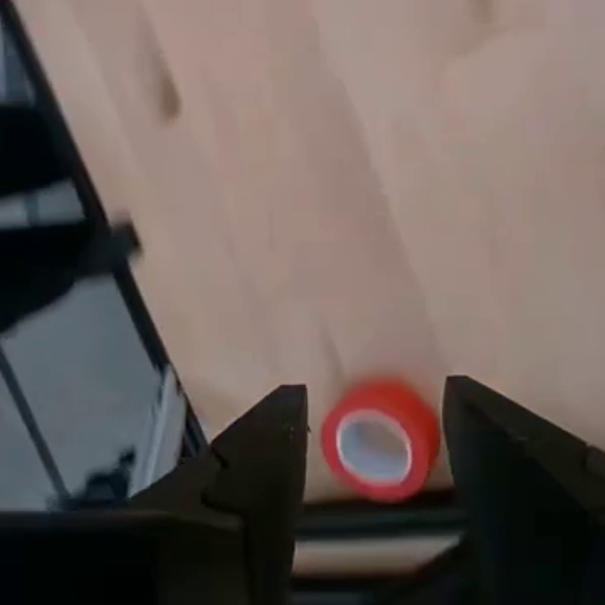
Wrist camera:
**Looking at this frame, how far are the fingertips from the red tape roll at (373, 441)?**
about 185 millimeters

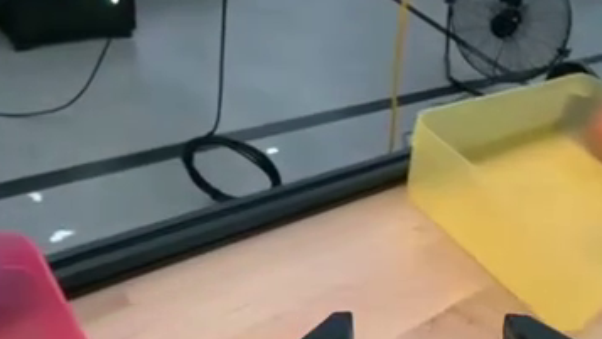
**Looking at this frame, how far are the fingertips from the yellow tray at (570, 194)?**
about 426 millimeters

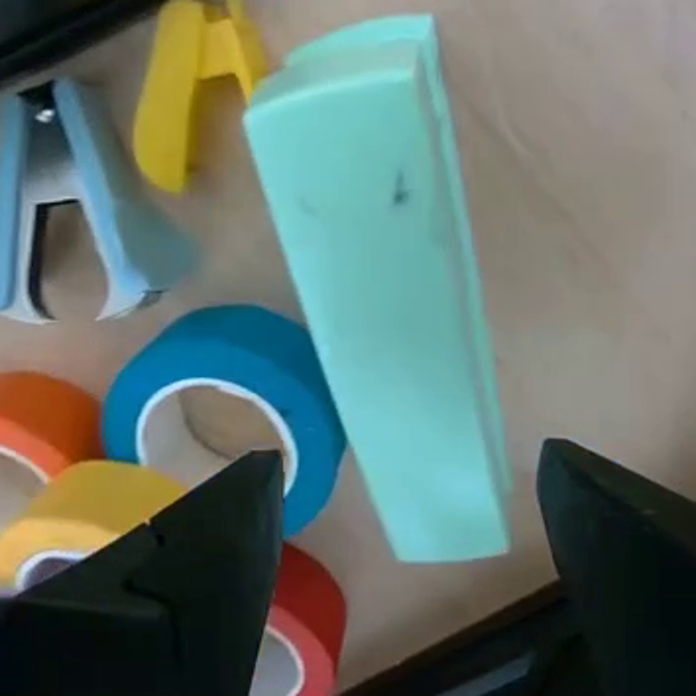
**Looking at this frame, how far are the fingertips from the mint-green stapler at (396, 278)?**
about 32 millimeters

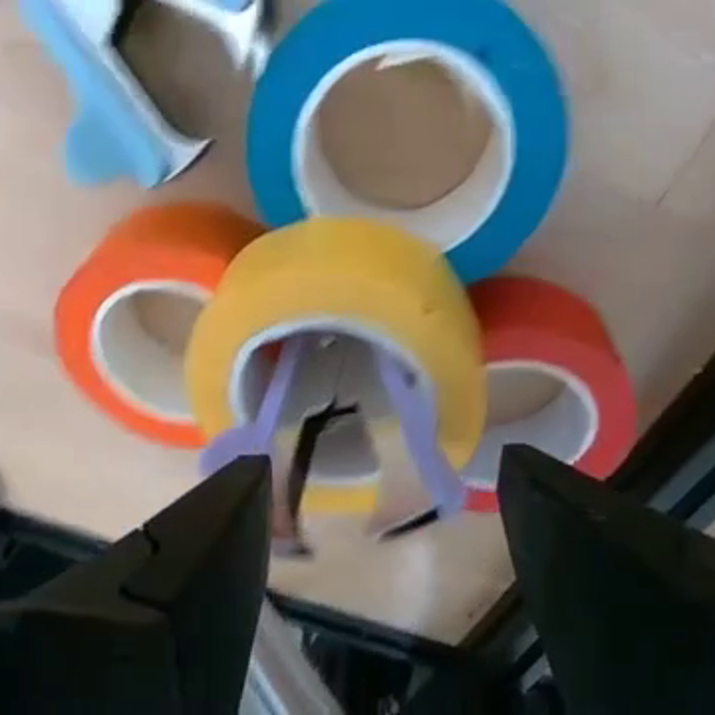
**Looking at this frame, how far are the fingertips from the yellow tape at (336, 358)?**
about 28 millimeters

